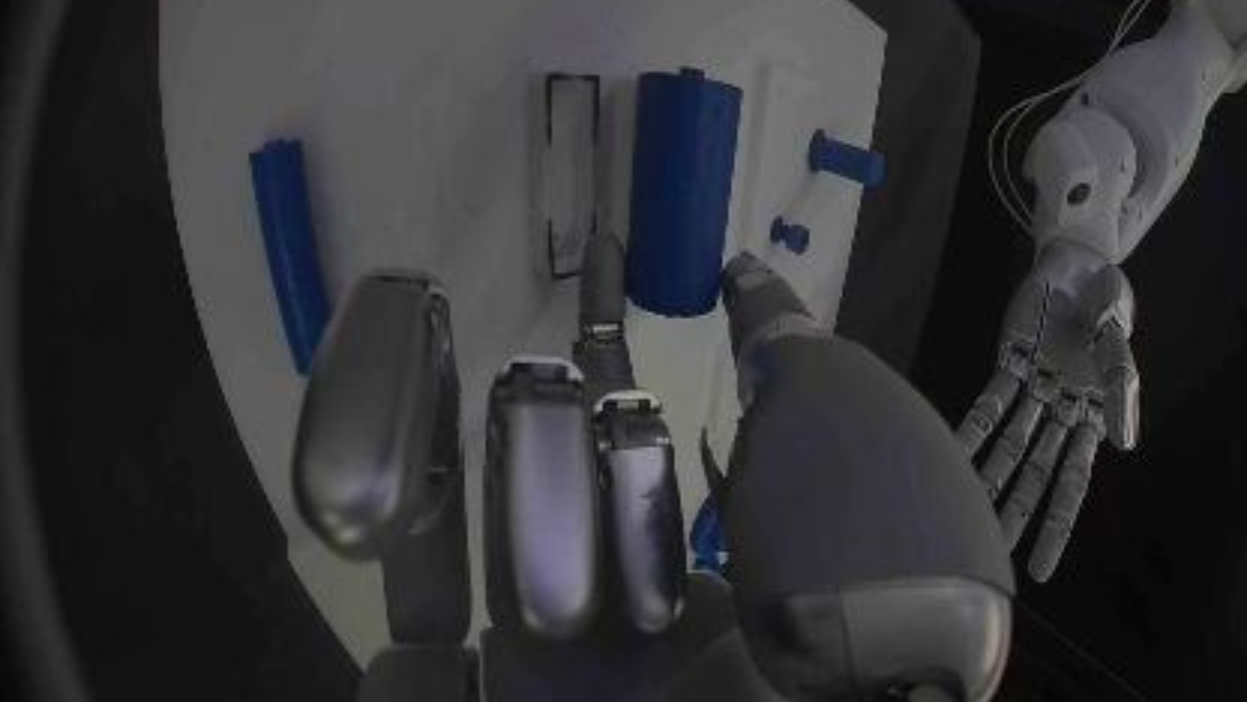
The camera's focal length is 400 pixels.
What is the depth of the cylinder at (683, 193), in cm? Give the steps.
Physical size: about 3.0 cm
Opposite edges: (633, 188), (729, 198)
Apparent size = sqrt((729 - 633)^2 + (198 - 188)^2) = 97 px
Depth = focal length * physical size / apparent size = 400 * 3.0 / 97 = 12.4 cm
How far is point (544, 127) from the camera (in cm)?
12.0
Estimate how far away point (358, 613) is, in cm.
11.9
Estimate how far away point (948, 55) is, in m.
0.369
